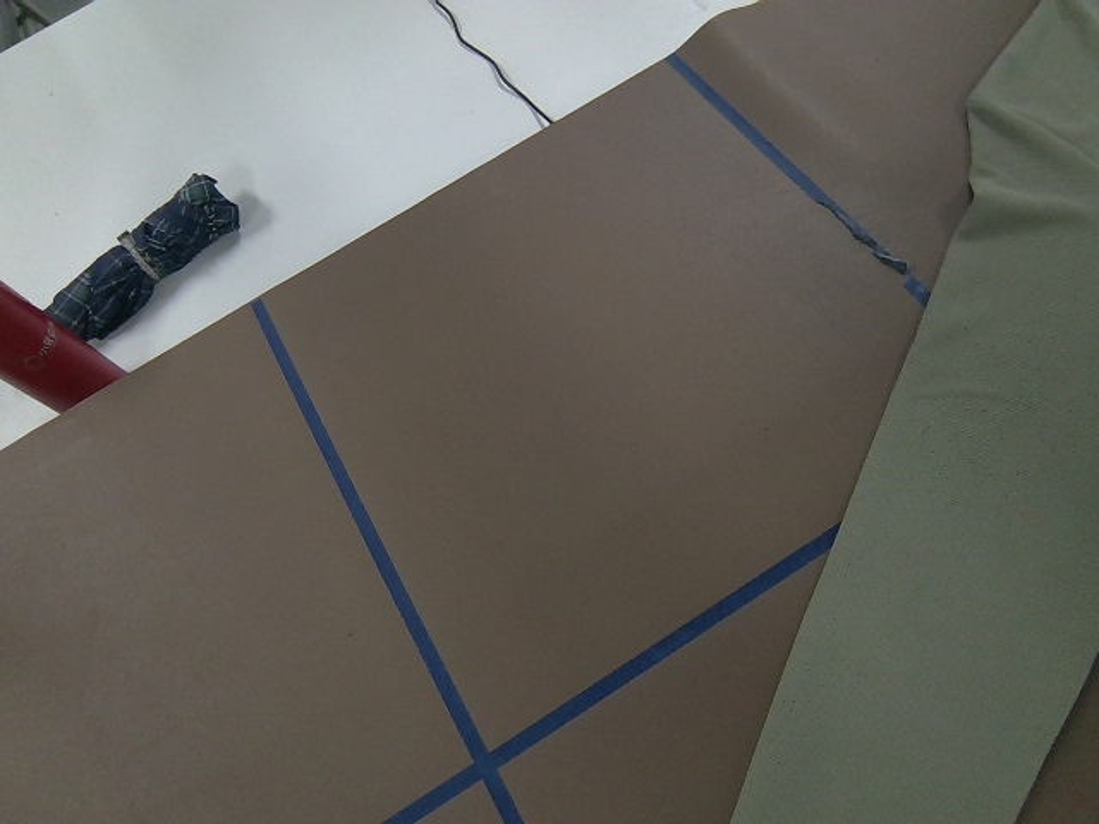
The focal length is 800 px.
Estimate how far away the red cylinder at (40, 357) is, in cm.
64.2
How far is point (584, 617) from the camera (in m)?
0.490
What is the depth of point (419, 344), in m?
0.594
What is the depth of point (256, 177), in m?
0.846
